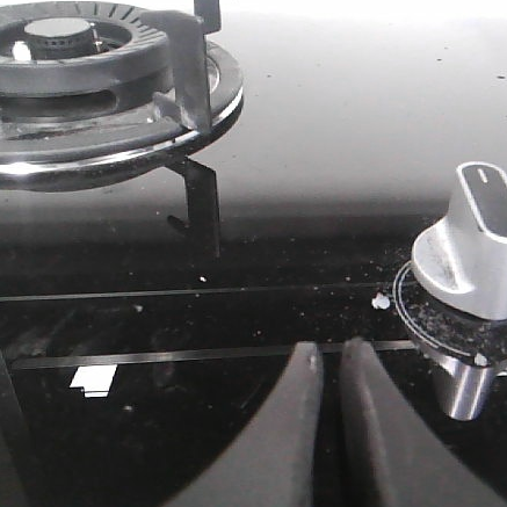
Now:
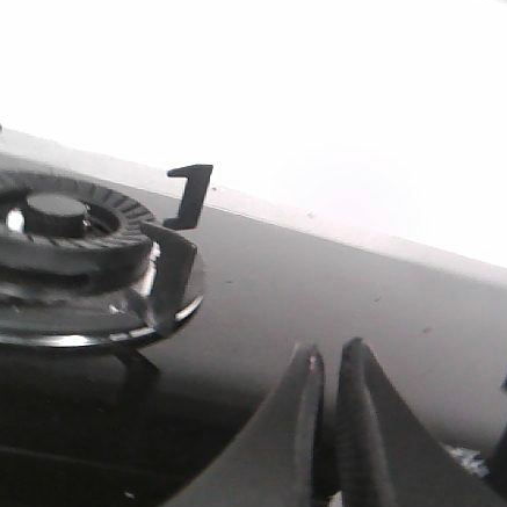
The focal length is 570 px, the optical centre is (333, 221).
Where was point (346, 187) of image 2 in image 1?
out of view
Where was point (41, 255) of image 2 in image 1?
[52, 78]
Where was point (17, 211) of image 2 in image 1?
[21, 43]
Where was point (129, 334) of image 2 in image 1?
[173, 141]
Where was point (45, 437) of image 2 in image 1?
[107, 247]
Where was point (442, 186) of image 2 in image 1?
out of view
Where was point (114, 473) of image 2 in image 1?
[183, 266]
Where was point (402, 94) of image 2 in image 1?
out of view
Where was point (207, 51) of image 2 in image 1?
out of view
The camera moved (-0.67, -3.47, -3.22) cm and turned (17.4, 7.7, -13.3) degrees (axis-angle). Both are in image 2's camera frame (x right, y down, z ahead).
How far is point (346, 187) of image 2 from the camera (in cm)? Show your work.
Same point in image 1: out of view, so can't triangulate
Estimated depth: about 62.2 cm
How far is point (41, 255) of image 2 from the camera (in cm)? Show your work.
Same point in image 1: (52, 78)
Lens distortion: small
With the camera's turn undone = (52, 78) rotated by (-17.4, -7.7, 13.3) degrees = (-11, 178)
Shift in y = 178 - 255 = -77 px
Pixels from centre = 178 - 221 = -43 px
Depth = (focal length * move down - pixels from centre * move ahead) / shift = (570 * (-3.47) - (-43) * (-3.22)) / (-77) = (-1977.9 - 138.46) / (-77) = -2116.36 / (-77) = 27.5 cm
